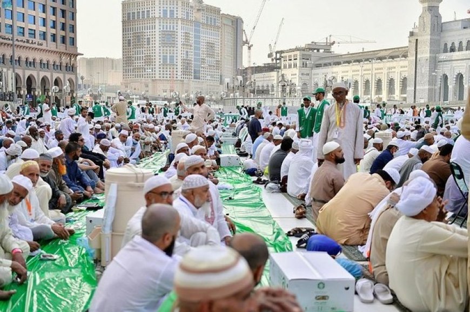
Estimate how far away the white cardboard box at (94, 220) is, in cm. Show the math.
Edges: (103, 208), (87, 235)
Real span ≈ 23.1 cm
Apparent span = √((103 − 87)² + (235 − 208)²) = 31 px
Focal length ≈ 550 px
Distance from the camera = focal length × real span / apparent span = 550 × 23.1 / 31 = 409.8 cm
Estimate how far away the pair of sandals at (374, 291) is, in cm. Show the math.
Edges: (355, 290), (391, 292)
Real span ≈ 21.3 cm
Apparent span = √((391 − 355)² + (292 − 290)²) = 36 px
Distance from the camera = focal length × real span / apparent span = 550 × 21.3 / 36 = 325.4 cm
